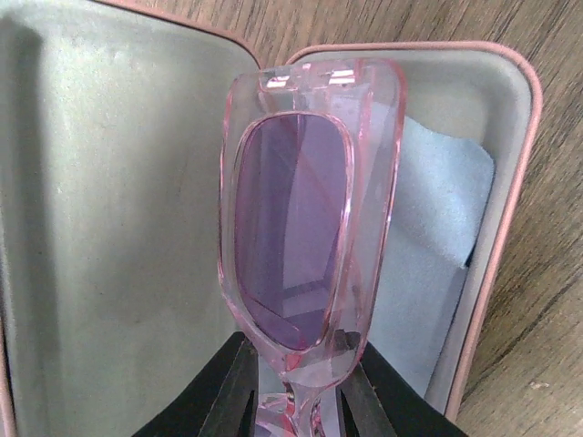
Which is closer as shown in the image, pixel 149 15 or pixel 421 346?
pixel 149 15

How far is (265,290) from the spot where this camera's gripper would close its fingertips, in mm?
19

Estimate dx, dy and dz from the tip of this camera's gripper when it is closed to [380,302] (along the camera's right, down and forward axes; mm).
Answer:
(26, -9, 18)

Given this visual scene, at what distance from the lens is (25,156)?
71 millimetres

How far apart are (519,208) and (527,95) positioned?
0.029 metres

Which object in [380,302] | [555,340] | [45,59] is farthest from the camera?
[380,302]

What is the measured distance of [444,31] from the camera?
3.68 inches

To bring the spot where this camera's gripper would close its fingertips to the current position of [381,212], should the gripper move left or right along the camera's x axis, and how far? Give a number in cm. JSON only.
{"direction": "right", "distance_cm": 2.0}

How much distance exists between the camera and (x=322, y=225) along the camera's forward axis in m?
0.093

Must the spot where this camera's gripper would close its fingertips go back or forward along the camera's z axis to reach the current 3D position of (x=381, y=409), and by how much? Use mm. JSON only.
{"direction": "back", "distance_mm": 40}

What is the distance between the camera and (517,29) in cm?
8.5

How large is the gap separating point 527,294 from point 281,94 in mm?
85

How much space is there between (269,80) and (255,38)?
0.120 ft

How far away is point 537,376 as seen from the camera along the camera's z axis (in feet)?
0.308

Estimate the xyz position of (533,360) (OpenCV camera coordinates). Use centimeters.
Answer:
(6.3, 3.7, 9.4)

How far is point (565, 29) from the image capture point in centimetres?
8.0

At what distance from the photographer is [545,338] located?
91mm

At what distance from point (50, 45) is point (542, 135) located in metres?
0.110

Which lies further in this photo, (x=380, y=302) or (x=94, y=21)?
(x=380, y=302)

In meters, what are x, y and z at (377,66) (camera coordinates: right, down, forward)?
(0.021, -0.039, 0.089)

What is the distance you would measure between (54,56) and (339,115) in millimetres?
63

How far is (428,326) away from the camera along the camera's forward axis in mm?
105

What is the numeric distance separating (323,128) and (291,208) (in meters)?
0.023

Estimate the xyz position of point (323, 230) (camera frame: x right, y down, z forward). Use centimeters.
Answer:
(0.7, 0.2, 9.3)

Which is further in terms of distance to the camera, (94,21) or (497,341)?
(497,341)

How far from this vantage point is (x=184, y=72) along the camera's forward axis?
0.298ft

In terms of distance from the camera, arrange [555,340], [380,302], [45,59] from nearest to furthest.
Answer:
[45,59]
[555,340]
[380,302]
